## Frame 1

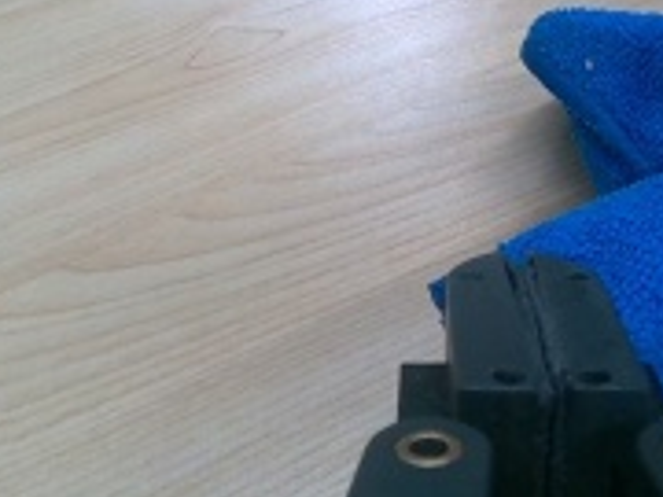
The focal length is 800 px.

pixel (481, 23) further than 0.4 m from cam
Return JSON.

{"result": false}

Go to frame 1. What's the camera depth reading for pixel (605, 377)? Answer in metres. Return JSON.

{"result_m": 0.080}

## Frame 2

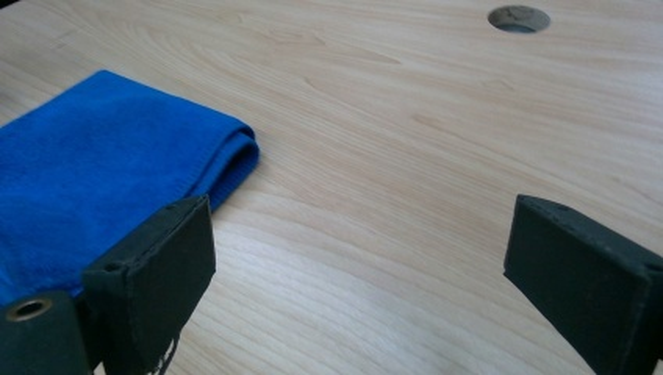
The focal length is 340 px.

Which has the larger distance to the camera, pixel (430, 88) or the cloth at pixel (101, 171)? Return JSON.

{"result": "pixel (430, 88)"}

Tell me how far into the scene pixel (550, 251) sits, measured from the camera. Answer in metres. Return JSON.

{"result_m": 0.077}

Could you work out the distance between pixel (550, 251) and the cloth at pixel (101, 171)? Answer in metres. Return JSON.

{"result_m": 0.229}

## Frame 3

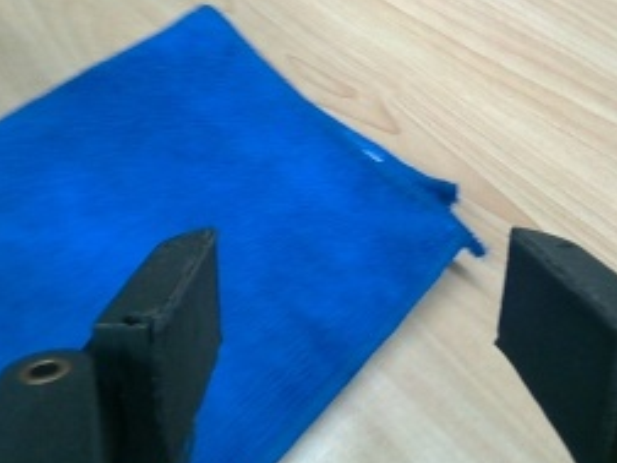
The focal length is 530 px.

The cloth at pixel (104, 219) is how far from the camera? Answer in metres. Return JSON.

{"result_m": 0.184}

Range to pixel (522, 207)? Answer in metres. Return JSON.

{"result_m": 0.206}

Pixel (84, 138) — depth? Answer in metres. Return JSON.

{"result_m": 0.199}

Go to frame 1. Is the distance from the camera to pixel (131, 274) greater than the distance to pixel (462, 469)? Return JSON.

{"result": true}

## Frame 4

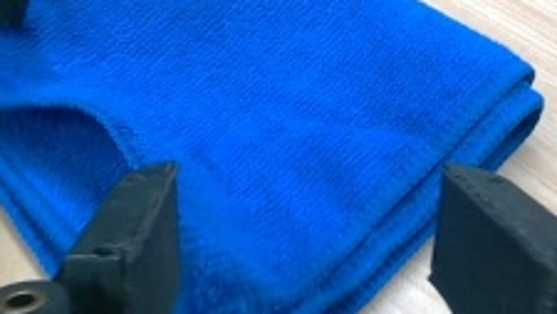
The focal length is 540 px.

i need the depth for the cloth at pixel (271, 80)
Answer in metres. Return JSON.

{"result_m": 0.177}

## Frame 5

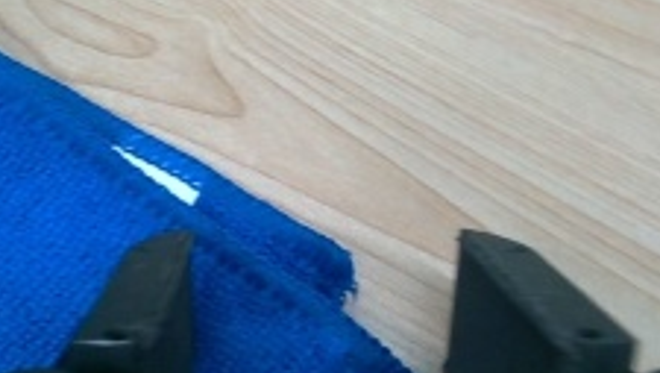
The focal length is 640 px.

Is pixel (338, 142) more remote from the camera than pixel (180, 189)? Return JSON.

{"result": true}

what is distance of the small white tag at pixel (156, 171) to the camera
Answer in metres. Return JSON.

{"result_m": 0.103}

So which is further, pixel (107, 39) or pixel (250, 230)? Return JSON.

{"result": "pixel (107, 39)"}

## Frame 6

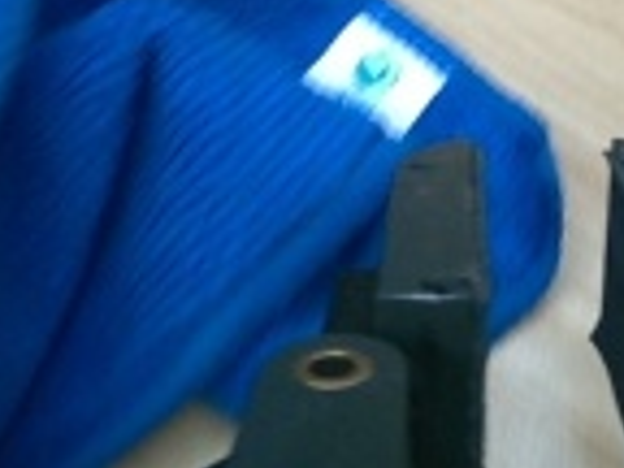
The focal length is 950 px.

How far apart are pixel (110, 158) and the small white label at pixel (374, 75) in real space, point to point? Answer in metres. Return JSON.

{"result_m": 0.041}

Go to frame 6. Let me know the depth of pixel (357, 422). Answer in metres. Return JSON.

{"result_m": 0.066}

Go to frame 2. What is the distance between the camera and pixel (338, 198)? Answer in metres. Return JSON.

{"result_m": 0.193}

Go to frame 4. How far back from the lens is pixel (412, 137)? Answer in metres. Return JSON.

{"result_m": 0.158}

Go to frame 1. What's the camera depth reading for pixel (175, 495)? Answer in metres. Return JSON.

{"result_m": 0.159}

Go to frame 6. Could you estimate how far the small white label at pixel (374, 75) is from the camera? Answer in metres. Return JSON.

{"result_m": 0.147}

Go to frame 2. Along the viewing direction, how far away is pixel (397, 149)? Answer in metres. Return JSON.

{"result_m": 0.211}

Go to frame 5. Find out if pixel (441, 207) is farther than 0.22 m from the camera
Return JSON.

{"result": false}

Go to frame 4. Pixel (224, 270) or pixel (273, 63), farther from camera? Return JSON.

{"result": "pixel (273, 63)"}

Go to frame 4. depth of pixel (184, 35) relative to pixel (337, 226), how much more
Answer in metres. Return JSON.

{"result_m": 0.039}

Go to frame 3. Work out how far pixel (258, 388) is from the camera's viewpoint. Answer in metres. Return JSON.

{"result_m": 0.160}

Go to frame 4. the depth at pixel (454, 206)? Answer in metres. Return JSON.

{"result_m": 0.093}

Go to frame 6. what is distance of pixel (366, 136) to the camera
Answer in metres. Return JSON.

{"result_m": 0.135}

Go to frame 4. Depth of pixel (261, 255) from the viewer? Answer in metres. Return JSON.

{"result_m": 0.141}

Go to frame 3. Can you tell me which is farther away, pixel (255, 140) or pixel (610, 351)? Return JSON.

{"result": "pixel (255, 140)"}

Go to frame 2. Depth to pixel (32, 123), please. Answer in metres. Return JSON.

{"result_m": 0.213}

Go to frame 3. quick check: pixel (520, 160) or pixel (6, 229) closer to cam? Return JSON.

{"result": "pixel (6, 229)"}

